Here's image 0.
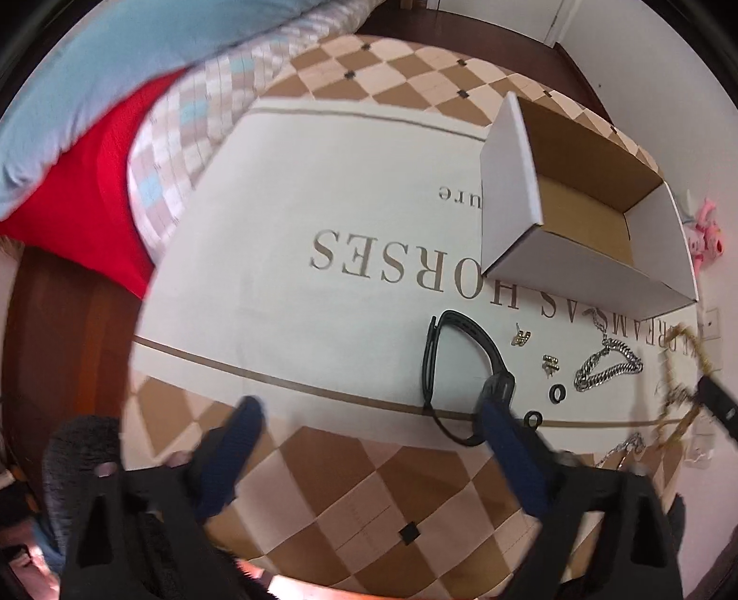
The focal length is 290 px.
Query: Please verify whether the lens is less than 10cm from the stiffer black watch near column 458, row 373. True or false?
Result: false
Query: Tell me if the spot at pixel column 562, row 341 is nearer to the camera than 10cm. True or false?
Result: false
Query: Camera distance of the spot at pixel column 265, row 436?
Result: I'd say 15.3cm.
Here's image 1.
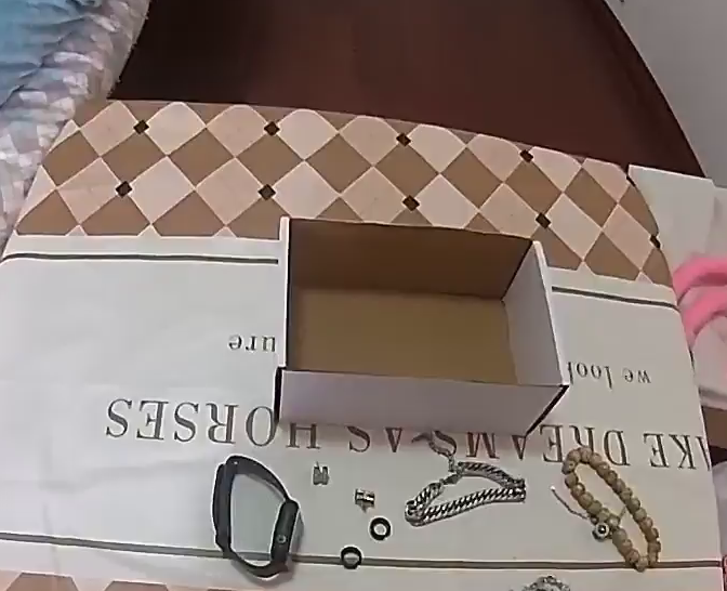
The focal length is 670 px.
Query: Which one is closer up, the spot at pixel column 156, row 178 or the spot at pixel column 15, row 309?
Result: Should be the spot at pixel column 15, row 309.
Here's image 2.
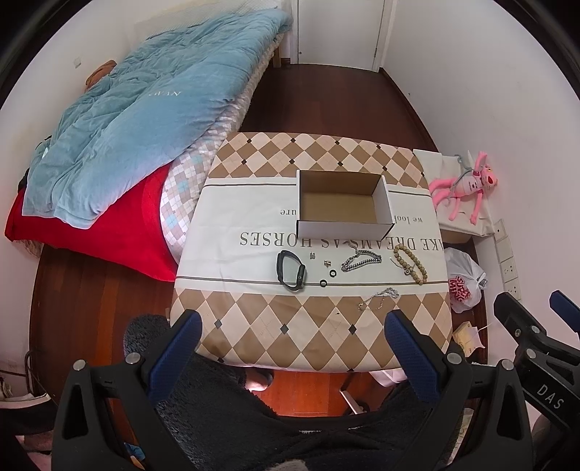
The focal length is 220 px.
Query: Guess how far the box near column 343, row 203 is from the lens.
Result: 46.9cm, roughly.
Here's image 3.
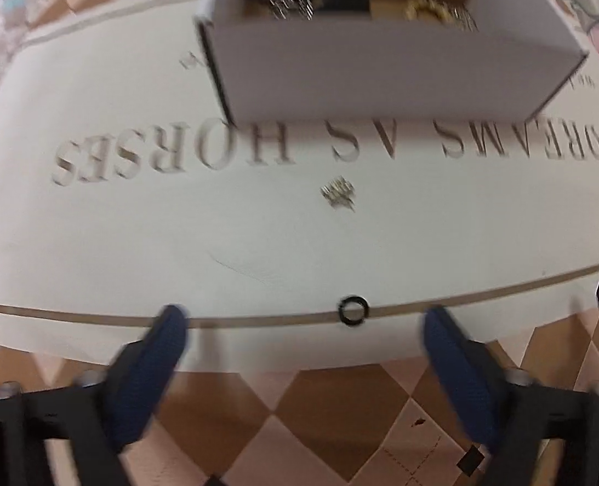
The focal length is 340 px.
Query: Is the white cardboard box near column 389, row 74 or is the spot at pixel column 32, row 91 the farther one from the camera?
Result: It would be the spot at pixel column 32, row 91.
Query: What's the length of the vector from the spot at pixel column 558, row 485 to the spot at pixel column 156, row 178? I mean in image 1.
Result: About 40.4cm, straight-line.
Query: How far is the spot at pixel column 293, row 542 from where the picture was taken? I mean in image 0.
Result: Close to 13.3cm.
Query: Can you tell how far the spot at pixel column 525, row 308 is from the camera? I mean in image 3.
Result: Around 14.1cm.
